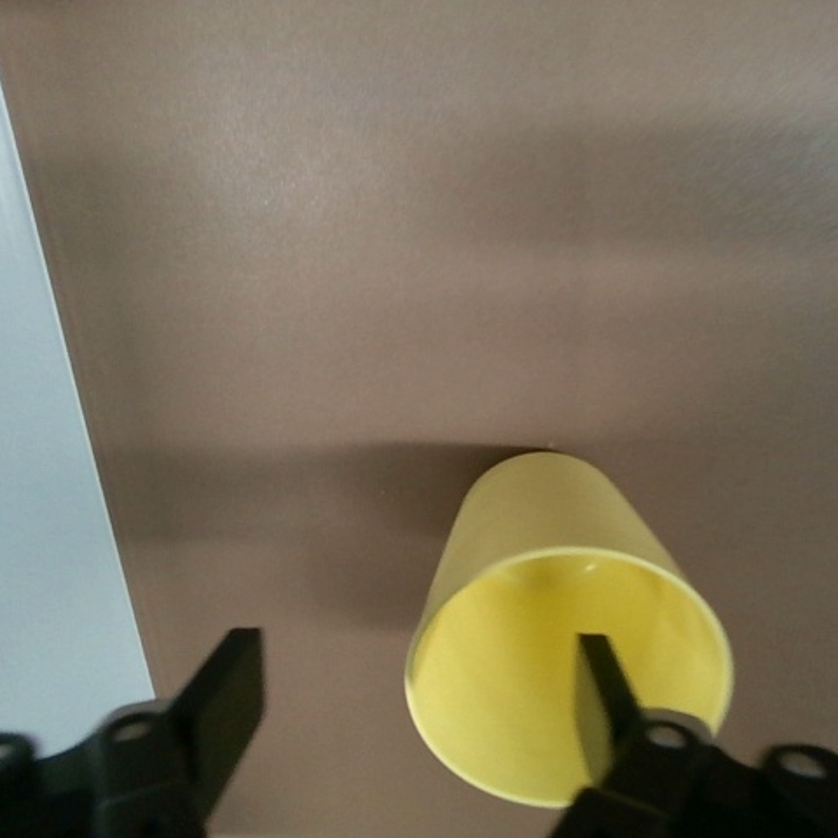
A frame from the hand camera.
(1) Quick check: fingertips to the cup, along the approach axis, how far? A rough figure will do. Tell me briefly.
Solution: Something like 32 millimeters.
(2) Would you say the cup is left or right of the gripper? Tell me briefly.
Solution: Should be right.
